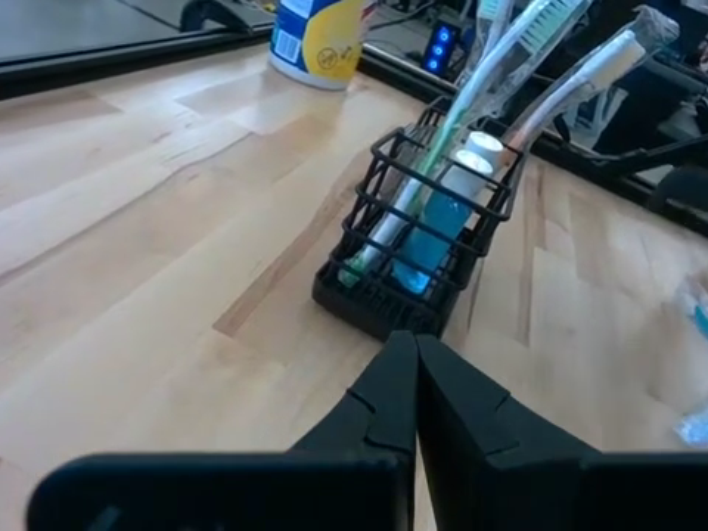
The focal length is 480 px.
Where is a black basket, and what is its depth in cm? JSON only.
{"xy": [373, 303], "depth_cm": 28.0}
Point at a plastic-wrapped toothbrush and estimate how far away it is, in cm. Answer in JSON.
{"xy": [652, 30], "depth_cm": 25.2}
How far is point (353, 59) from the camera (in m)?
0.57
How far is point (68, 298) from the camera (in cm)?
23.0
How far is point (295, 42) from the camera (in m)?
0.54
